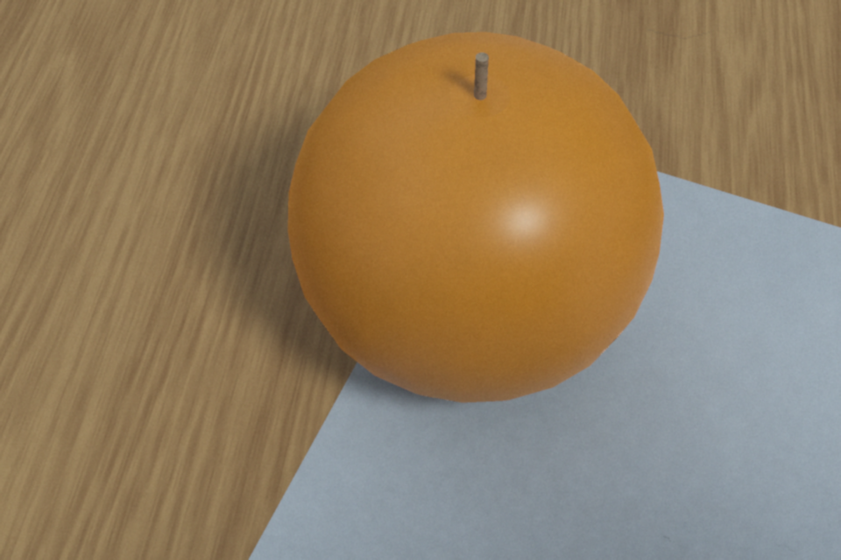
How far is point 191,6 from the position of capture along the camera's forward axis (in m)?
0.357

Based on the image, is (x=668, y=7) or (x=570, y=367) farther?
(x=668, y=7)

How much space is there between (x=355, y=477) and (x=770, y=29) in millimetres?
193

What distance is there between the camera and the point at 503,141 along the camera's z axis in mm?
220

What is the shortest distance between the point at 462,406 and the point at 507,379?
0.040 meters

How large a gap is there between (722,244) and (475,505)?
100 mm

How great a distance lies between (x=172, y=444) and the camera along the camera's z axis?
26.7 cm

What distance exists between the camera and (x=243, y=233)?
0.997 feet

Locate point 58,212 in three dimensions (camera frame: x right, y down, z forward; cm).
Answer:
(-9.7, -1.8, 30.9)

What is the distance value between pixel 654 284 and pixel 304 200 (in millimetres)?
102

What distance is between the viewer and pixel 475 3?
35.7 cm

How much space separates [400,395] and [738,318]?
87mm

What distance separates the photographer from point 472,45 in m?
0.238

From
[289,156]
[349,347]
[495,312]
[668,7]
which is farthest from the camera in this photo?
[668,7]

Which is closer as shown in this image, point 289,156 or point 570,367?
point 570,367

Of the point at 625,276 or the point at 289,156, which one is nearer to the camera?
the point at 625,276

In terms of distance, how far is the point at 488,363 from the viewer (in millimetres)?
229

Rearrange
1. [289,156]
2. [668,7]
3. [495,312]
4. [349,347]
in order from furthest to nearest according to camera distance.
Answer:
[668,7] > [289,156] > [349,347] > [495,312]

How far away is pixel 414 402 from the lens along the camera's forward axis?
0.273 m

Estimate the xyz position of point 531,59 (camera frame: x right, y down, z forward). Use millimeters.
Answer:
(23, -45, 235)

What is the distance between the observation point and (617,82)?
1.104 feet

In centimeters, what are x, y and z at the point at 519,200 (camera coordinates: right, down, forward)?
(1.9, -1.5, 21.7)

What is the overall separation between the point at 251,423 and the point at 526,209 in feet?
0.304
